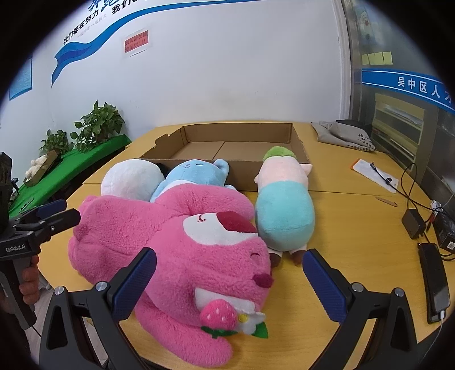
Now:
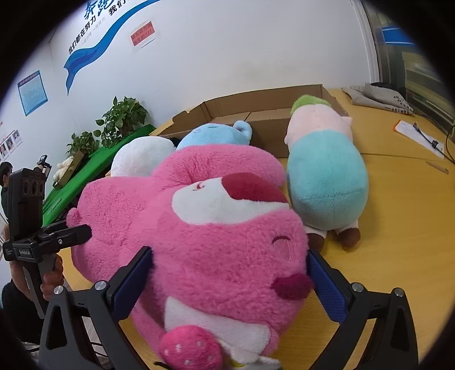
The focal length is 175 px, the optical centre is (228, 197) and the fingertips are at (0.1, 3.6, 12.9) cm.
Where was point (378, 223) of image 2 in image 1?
[323, 247]
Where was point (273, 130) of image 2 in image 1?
[246, 169]
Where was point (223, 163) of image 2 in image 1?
[213, 201]
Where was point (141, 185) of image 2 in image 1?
[150, 210]
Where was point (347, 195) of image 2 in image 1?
[297, 229]
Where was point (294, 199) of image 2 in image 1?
[260, 229]
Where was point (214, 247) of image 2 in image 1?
[221, 258]
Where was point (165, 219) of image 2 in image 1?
[182, 239]
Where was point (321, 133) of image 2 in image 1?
[283, 183]
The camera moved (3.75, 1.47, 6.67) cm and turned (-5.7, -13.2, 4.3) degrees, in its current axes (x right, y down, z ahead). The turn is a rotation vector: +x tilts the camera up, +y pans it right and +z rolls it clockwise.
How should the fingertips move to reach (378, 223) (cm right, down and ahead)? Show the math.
Match in image 1: (323, 247)
Lens distortion: too large to triangulate
Depth by eye ≈ 16.1 cm
Right of the camera ≈ 19.1 cm
Down from the camera ≈ 3.3 cm
Offset = (right, down, depth) − fingertips = (19.1, 3.3, 16.1) − (0.1, 3.6, 12.9) = (19.0, -0.3, 3.2) cm
Between the fingers? no
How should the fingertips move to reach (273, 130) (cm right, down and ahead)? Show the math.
Match in image 1: (246, 169)
Lens distortion: too large to triangulate
Depth by eye ≈ 28.7 cm
Right of the camera ≈ 7.9 cm
Down from the camera ≈ -11.8 cm
Offset = (right, down, depth) − fingertips = (7.9, -11.8, 28.7) − (0.1, 3.6, 12.9) = (7.8, -15.4, 15.8) cm
Between the fingers? no
